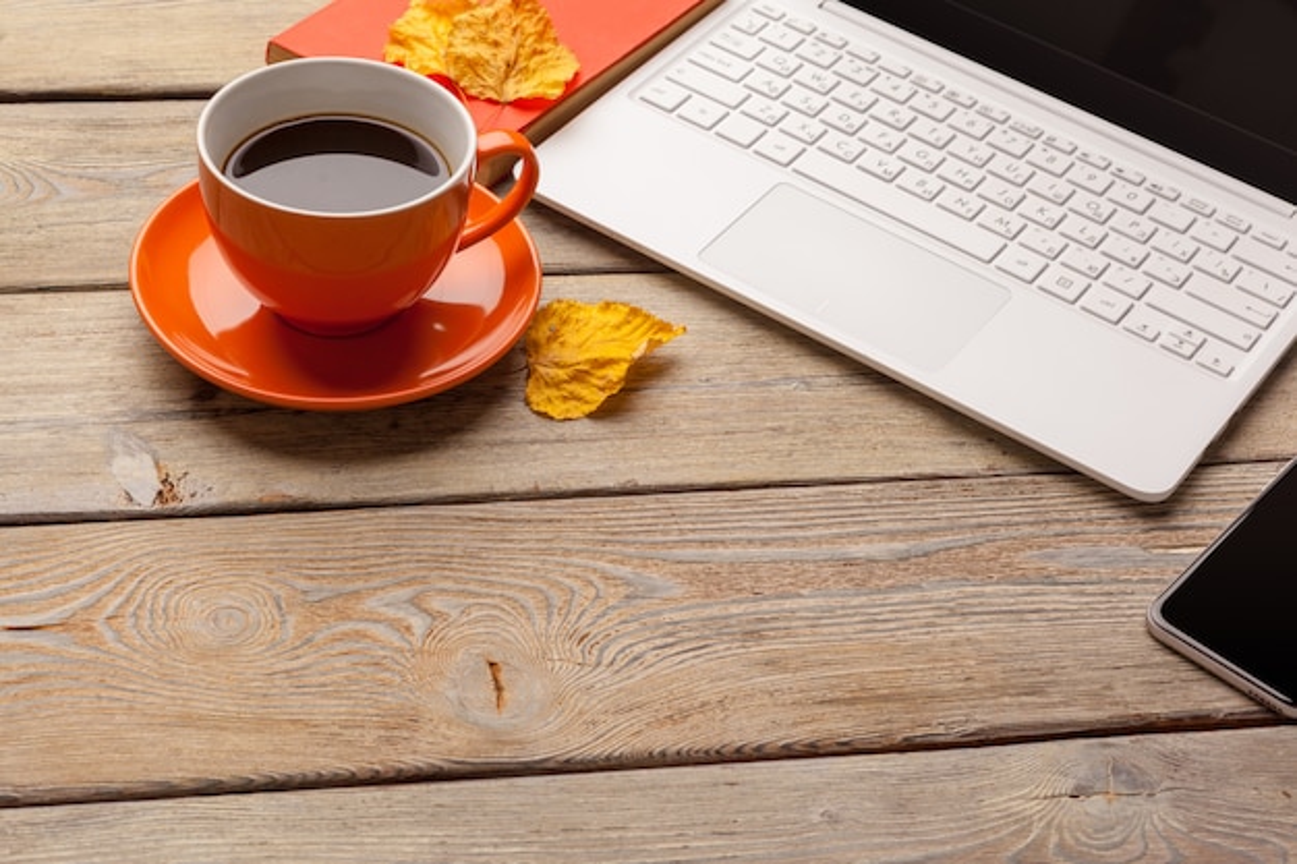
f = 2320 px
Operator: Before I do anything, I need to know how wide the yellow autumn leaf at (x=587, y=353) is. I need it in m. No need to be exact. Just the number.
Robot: 0.04
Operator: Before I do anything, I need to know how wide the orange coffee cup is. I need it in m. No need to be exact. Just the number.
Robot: 0.09
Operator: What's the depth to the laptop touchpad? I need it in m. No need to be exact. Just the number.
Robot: 0.87
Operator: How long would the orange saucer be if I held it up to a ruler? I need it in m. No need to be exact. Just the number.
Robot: 0.14
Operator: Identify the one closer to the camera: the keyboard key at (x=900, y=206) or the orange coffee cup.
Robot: orange coffee cup
